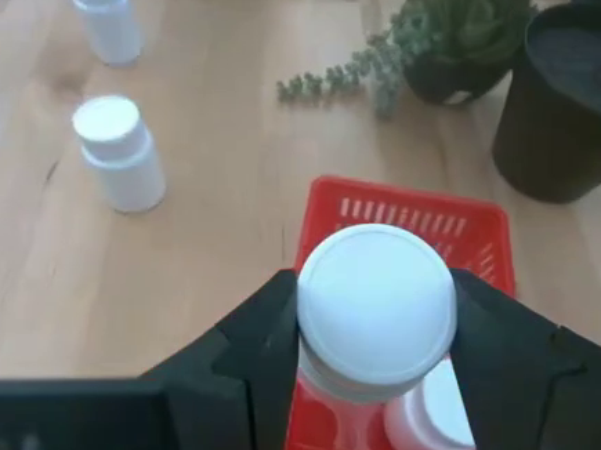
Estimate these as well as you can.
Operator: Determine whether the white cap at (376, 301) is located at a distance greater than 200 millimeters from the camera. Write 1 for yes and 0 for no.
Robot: 0
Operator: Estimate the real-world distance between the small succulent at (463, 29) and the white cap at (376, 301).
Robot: 27.5 centimeters
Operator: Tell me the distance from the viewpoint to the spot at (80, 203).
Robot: 31.0 centimeters
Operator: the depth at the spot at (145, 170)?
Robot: 28.2 centimeters
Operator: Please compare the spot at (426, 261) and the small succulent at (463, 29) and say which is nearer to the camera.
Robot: The spot at (426, 261)
